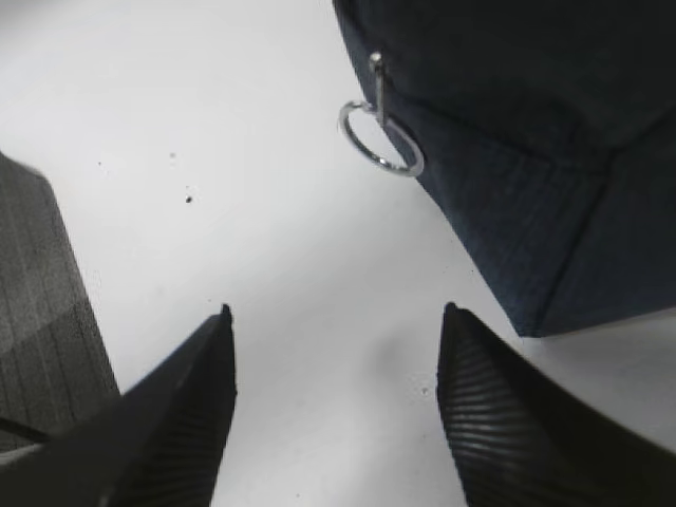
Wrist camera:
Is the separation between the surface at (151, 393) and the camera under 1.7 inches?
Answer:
Nope.
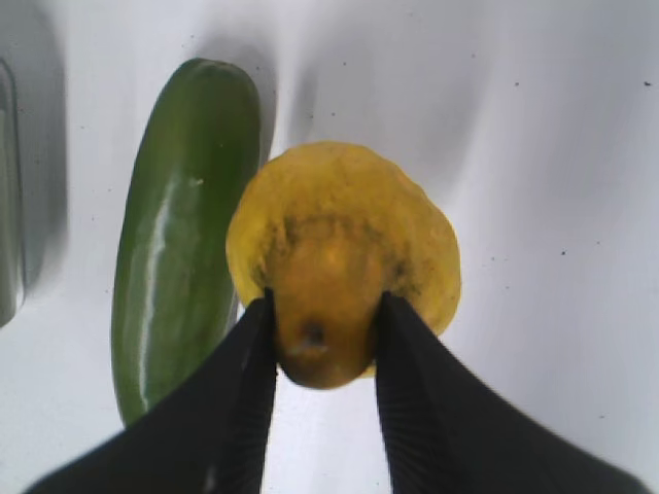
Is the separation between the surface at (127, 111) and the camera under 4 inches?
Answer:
Nope.
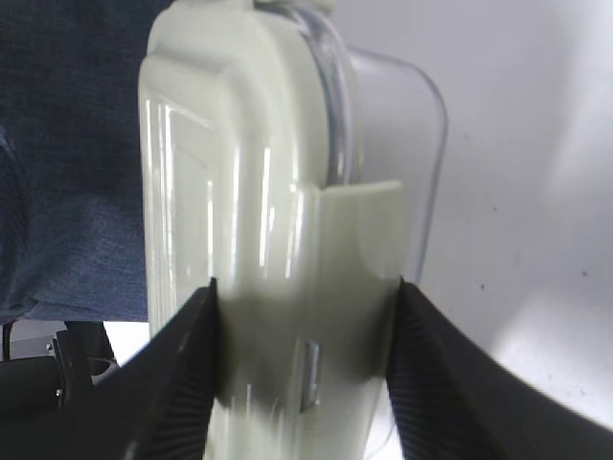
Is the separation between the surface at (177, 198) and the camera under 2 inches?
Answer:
Nope.
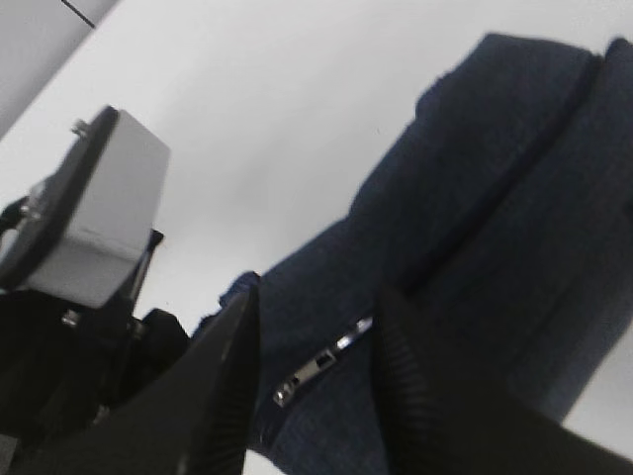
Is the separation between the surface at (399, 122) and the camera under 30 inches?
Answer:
Yep.
